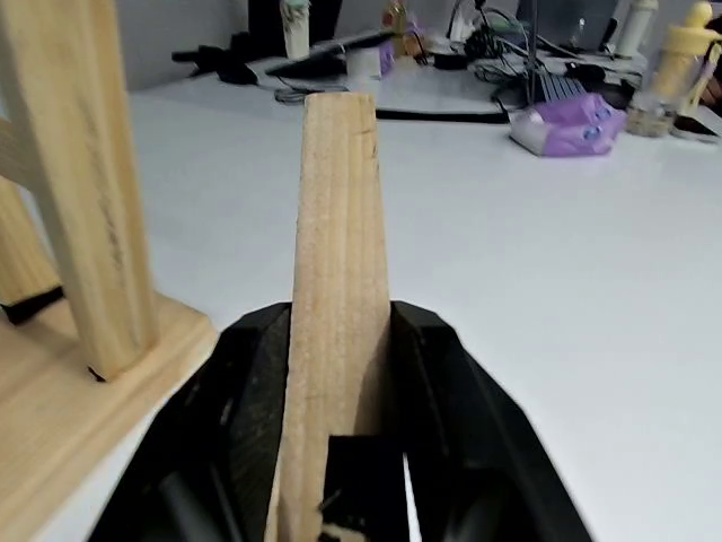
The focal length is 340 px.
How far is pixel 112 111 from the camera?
0.426 ft

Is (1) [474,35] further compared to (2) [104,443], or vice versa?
(1) [474,35]

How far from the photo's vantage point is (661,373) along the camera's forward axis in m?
0.231

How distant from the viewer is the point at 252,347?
0.223 ft

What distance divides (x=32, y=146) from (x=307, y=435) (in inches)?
5.52

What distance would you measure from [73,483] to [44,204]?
0.435 feet

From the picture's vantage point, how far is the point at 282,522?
0.069 m

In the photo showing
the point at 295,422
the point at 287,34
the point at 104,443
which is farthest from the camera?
the point at 287,34

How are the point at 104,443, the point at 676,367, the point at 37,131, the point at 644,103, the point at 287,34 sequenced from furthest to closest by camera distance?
the point at 287,34
the point at 644,103
the point at 676,367
the point at 104,443
the point at 37,131

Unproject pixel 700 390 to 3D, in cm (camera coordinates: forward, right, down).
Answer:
(21.9, 22.4, 6.4)

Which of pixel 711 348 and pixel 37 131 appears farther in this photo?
pixel 711 348

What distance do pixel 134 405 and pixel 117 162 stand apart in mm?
134

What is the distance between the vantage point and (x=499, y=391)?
6.3 cm

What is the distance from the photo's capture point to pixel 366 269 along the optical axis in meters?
0.102

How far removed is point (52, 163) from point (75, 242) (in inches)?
1.32

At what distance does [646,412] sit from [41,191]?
33.2cm

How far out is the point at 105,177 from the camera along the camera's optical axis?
14.0 cm

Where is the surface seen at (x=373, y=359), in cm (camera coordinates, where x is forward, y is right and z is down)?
(8.6, 0.5, 1.7)

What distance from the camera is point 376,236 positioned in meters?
0.109

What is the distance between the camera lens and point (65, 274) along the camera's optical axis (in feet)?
0.511

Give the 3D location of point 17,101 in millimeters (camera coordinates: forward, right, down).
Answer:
(111, -112, -63)
